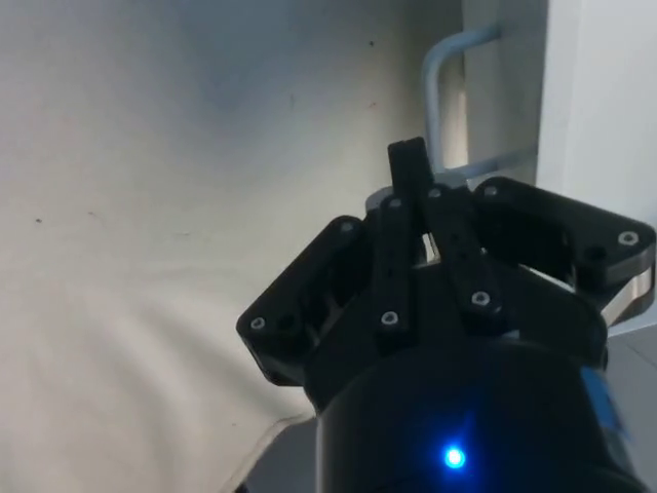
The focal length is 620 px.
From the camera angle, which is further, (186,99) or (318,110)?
(318,110)

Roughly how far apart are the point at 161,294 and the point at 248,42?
20.8cm

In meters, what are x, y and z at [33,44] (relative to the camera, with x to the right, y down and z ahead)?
(-0.167, -0.120, 0.355)

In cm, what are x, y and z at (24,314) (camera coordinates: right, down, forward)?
(-21.7, 4.0, 44.6)

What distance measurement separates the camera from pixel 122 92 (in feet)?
1.30

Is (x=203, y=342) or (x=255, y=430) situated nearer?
(x=203, y=342)

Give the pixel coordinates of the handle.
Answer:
[431, 104]

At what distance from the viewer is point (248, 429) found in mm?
676

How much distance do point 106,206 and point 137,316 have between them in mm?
106

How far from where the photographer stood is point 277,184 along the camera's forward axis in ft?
1.66

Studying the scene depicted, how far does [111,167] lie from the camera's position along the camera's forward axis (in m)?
0.42

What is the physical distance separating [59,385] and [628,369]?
102.6 centimetres

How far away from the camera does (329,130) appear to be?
1.649 ft

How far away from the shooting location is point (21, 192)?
39.7cm

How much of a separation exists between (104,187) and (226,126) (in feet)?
0.31

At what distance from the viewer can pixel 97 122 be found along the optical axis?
399 millimetres

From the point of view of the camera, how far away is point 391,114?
0.53 meters

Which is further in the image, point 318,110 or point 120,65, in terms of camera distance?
point 318,110
